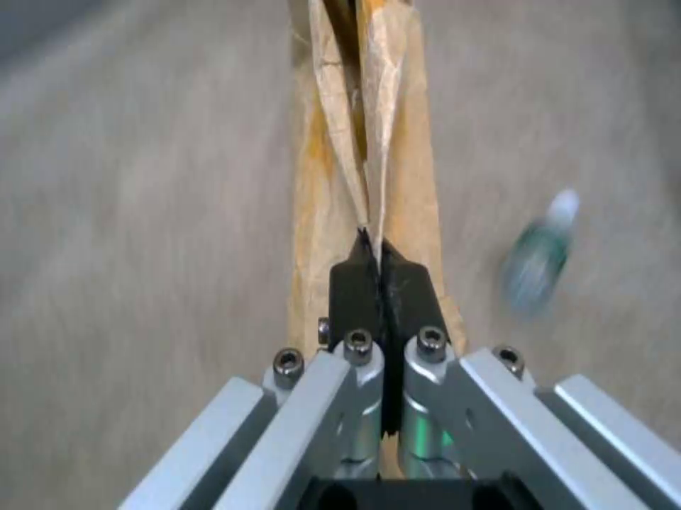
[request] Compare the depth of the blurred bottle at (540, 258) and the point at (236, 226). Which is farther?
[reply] The point at (236, 226).
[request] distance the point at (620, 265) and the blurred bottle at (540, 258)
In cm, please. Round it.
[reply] 18 cm.
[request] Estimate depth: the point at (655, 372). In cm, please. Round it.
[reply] 41 cm.
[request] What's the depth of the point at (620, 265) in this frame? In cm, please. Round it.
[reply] 48 cm.
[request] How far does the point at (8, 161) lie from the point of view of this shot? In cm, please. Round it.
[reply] 48 cm.
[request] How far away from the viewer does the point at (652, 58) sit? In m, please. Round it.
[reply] 0.76 m.
